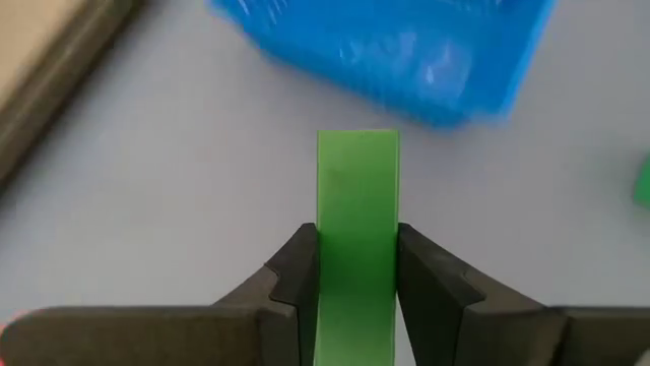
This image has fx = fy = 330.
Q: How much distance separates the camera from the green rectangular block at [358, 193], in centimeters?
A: 10.3cm
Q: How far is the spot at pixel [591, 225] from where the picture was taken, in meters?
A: 0.177m
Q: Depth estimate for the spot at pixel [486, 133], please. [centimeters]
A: 19.2cm
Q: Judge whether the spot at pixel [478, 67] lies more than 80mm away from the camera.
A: yes
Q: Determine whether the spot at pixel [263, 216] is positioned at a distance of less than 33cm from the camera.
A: yes
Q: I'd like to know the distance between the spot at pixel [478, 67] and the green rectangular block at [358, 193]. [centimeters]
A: 13.5cm
